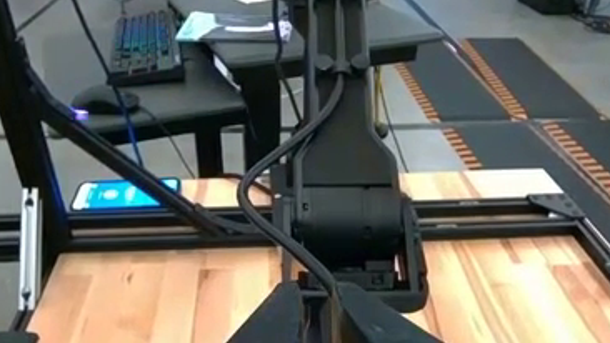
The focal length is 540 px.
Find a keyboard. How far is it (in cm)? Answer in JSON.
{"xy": [147, 59], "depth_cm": 110.2}
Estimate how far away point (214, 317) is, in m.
0.641
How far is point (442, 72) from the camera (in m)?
3.525
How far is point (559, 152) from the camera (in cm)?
262.8
